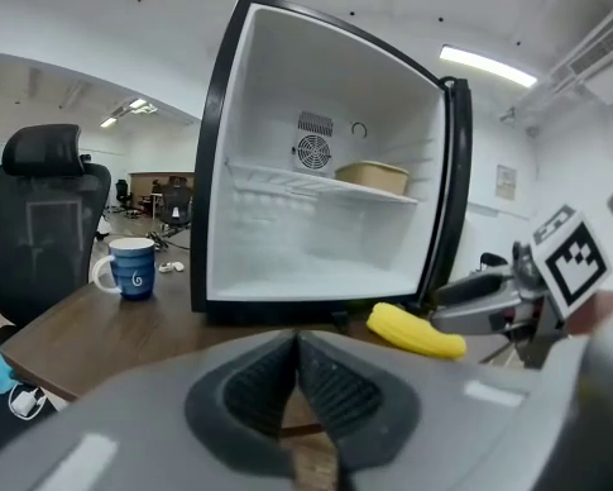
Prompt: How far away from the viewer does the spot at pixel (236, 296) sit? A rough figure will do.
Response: 0.25 m

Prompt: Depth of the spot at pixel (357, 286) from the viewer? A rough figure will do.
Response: 0.34 m

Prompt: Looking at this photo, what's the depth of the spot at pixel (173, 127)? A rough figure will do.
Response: 3.28 m

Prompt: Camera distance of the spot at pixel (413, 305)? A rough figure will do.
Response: 0.36 m

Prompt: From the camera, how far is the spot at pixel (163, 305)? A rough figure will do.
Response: 0.25 m

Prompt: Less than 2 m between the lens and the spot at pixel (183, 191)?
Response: No

